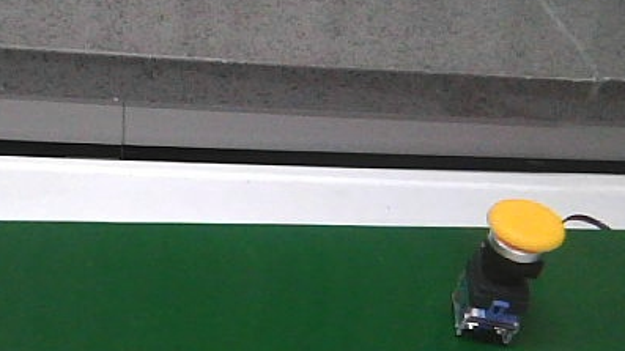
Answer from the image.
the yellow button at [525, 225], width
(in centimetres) 3.7cm
